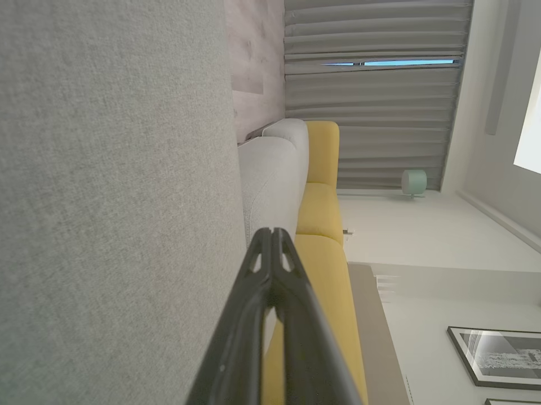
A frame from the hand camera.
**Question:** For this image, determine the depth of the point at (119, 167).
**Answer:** 15.3 centimetres.

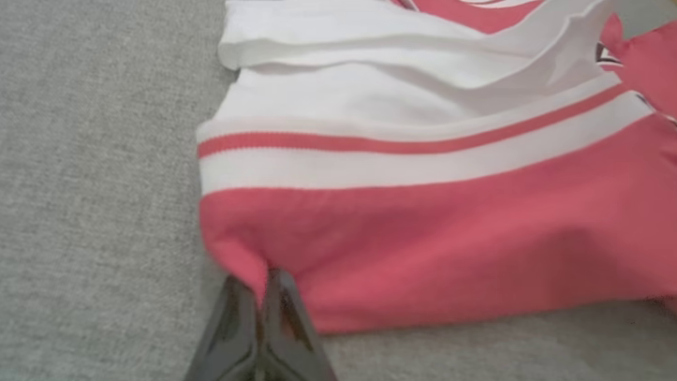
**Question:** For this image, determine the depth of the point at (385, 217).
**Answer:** 10.8 centimetres.

